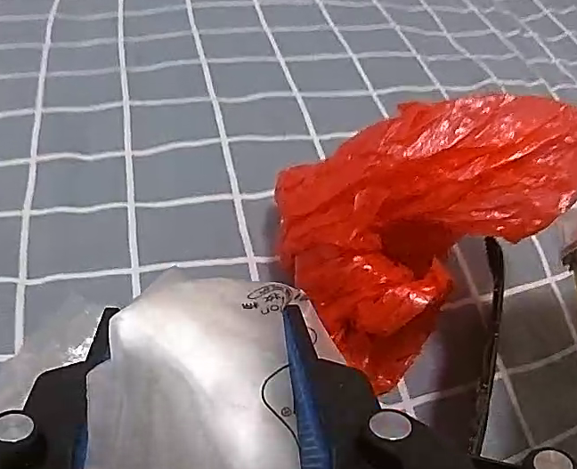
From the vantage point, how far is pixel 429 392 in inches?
8.39

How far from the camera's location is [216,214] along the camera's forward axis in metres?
0.249

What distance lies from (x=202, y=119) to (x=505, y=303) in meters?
0.183

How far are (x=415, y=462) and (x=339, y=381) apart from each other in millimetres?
24

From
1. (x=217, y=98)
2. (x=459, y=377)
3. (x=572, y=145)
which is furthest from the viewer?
(x=217, y=98)

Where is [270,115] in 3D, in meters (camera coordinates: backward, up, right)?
(-0.299, 0.066, -0.009)

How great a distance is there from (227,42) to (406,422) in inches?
12.10

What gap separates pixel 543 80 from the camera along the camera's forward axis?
376 millimetres

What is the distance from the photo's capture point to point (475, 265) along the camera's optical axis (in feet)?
0.833

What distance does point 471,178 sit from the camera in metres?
0.164

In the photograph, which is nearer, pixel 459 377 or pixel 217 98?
pixel 459 377

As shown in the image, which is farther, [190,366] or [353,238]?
[353,238]

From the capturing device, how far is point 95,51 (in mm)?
316

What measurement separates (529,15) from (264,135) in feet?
1.078

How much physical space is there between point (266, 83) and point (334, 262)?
0.169 metres

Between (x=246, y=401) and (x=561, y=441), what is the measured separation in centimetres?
18.1

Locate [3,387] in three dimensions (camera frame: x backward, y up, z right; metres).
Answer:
(-0.174, -0.058, -0.102)

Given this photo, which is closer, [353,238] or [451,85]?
[353,238]

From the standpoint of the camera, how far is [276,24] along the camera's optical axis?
1.196 feet

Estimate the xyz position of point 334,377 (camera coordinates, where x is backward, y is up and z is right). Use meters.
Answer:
(-0.095, -0.025, 0.009)

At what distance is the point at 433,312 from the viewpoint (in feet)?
0.627

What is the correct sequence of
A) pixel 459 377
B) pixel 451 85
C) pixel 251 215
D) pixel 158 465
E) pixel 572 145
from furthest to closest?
pixel 451 85, pixel 251 215, pixel 459 377, pixel 572 145, pixel 158 465

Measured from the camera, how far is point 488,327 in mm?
235
